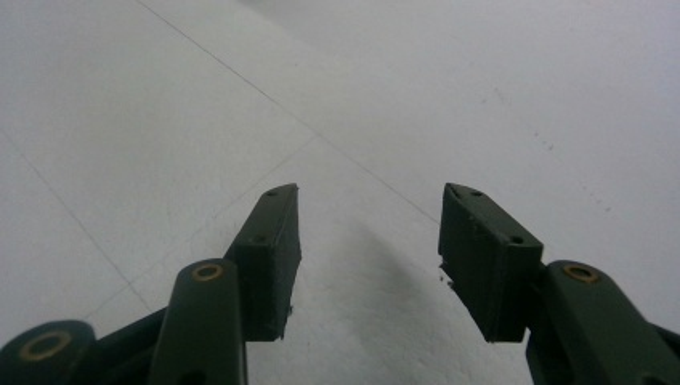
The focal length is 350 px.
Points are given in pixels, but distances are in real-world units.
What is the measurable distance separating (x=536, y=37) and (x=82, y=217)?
249 mm

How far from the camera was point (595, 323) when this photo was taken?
0.054 metres

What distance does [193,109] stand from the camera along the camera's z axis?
0.159 metres

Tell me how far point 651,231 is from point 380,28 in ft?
0.535

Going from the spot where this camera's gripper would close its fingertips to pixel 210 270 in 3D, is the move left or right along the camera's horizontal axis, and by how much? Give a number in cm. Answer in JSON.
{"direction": "left", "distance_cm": 3.4}

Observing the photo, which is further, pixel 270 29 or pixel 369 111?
pixel 270 29

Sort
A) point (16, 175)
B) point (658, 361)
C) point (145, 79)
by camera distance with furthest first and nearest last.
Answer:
point (145, 79), point (16, 175), point (658, 361)

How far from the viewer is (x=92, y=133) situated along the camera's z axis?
0.486ft

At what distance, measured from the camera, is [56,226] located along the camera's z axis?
126 millimetres

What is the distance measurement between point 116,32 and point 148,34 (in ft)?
0.054

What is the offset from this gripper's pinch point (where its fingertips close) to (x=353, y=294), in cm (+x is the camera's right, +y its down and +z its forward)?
(-0.4, 2.9, 0.8)

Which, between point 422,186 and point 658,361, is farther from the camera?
point 422,186

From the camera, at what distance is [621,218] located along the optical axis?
0.144 m

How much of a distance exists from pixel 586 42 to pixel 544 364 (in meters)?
0.218

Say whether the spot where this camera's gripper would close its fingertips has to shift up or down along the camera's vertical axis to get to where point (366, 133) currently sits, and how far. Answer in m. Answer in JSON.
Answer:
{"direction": "up", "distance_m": 0.033}

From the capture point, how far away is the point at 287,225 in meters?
0.084

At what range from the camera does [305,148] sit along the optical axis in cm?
15.2

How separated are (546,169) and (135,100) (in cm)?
18.9

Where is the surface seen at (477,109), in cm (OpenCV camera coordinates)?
(6.8, -4.0, 17.1)

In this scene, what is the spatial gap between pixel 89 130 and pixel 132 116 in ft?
0.059

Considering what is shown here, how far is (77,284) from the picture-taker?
11.6cm

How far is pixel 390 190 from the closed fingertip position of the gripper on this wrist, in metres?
0.034

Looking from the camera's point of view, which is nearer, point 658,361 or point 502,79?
point 658,361

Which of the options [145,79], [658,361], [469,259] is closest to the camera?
[658,361]

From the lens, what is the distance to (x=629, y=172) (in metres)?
0.158

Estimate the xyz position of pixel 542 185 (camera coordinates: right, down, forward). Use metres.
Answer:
(0.088, -0.003, 0.151)

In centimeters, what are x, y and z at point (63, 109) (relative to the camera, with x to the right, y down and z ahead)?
(-12.3, -3.7, 15.4)
